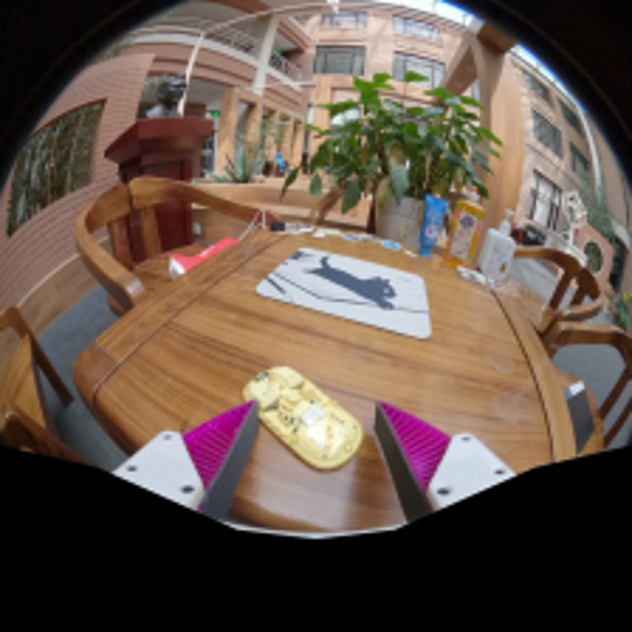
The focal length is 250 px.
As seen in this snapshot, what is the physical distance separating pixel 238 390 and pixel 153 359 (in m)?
0.11

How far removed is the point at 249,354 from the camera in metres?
0.26

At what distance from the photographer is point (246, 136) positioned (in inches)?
181.24

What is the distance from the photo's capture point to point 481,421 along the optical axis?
0.646 ft

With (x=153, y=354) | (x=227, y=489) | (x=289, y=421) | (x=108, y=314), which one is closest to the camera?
(x=227, y=489)

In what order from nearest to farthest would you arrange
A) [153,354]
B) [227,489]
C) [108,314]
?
[227,489], [153,354], [108,314]

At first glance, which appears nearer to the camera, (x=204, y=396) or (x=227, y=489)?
(x=227, y=489)

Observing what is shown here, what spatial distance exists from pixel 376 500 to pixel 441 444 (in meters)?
0.09

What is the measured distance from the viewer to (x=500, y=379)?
24.6cm

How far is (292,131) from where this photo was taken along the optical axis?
5213mm

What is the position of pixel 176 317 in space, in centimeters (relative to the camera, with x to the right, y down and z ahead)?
(-18.4, 0.3, 28.8)

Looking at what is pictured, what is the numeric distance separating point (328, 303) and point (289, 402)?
0.18 metres

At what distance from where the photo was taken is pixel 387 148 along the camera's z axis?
804 mm

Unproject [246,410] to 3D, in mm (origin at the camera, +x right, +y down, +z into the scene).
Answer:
(-42, 58, 139)

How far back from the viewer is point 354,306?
34.9cm

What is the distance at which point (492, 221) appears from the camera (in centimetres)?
127.2

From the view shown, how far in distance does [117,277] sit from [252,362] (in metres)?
0.39

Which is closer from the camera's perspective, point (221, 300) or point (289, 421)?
point (289, 421)

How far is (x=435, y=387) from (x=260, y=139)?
20.924 feet

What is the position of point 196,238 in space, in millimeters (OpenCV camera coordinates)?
(-1111, -709, 2011)

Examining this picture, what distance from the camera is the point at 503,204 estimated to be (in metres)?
1.18

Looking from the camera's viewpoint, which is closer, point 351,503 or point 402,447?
point 402,447

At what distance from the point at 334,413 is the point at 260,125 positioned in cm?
664.2
